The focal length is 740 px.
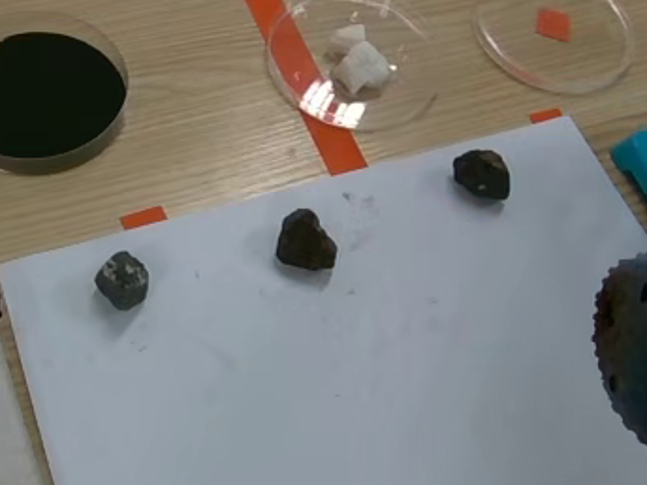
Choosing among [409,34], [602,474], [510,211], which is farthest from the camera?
[409,34]

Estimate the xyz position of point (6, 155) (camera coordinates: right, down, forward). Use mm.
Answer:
(-143, -40, 323)

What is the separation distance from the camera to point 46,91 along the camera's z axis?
13.63 inches

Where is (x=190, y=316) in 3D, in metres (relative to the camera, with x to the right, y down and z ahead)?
(-0.056, 0.032, 0.309)

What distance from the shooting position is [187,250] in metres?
0.32

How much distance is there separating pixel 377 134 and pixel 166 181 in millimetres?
109

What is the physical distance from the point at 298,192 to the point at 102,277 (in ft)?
0.34

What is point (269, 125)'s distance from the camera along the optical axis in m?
0.37

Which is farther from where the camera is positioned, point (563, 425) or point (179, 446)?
point (563, 425)

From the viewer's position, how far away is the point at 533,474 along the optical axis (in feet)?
1.00

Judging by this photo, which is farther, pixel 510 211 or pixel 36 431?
pixel 510 211

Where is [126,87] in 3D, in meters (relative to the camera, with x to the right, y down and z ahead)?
(-0.096, -0.076, 0.358)

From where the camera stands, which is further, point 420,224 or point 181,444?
point 420,224

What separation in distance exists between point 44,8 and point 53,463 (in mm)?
237

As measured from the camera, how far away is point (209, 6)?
0.40m

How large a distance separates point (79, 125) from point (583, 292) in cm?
24.6

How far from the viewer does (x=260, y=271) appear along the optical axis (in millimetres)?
326

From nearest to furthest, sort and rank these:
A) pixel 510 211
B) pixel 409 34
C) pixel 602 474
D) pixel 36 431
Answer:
pixel 36 431 → pixel 602 474 → pixel 510 211 → pixel 409 34

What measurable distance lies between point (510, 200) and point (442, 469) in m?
0.14

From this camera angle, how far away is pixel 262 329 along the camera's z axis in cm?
31.3

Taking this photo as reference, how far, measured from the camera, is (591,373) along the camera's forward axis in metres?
0.34

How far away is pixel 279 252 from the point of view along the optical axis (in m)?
0.32

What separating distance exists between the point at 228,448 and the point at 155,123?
162 millimetres
